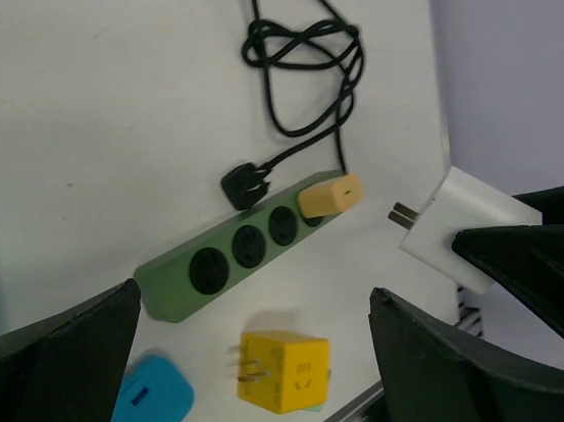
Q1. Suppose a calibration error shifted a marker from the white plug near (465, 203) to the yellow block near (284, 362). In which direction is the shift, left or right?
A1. left

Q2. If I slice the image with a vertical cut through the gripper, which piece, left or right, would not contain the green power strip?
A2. right

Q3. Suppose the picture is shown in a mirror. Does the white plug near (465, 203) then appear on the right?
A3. no

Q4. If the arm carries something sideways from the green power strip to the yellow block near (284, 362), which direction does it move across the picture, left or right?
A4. right

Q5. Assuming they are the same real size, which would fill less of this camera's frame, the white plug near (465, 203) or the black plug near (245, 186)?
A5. the black plug

